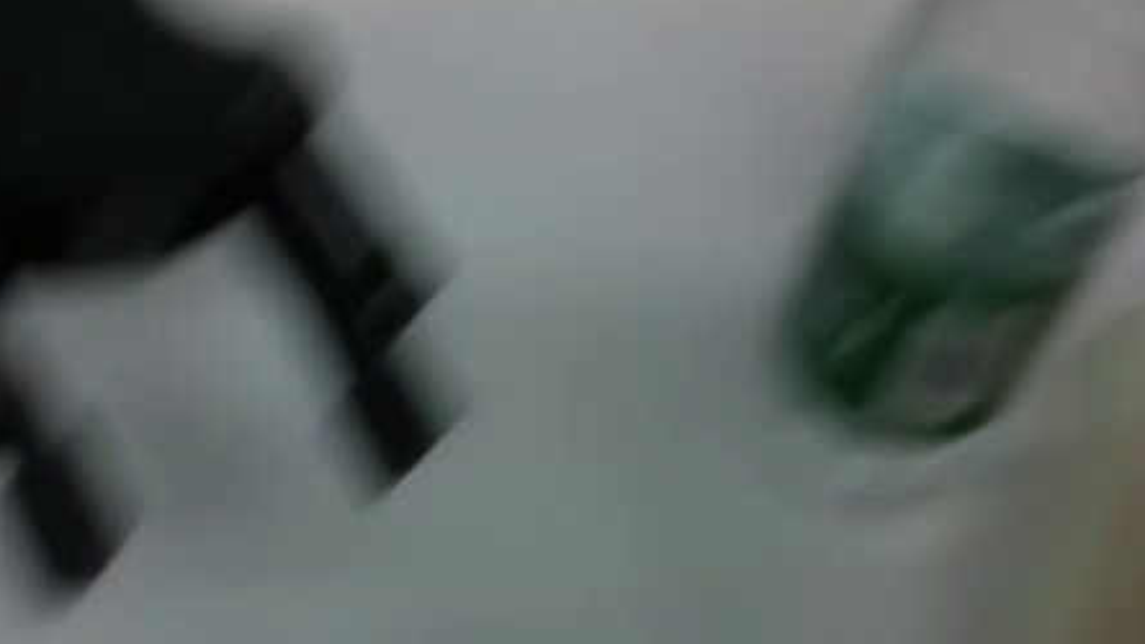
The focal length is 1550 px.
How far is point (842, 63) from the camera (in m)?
0.448
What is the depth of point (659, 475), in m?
0.374
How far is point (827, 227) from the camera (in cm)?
34.7
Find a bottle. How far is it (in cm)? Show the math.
Pixel: (1053, 68)
Edges: (869, 119), (1112, 237)
Apparent span = √((1112 − 869)² + (237 − 119)²) = 270 px
Actual span ≈ 5.3 cm
Distance from the camera = focal length × actual span / apparent span = 1550 × 5.3 / 270 = 30.4 cm
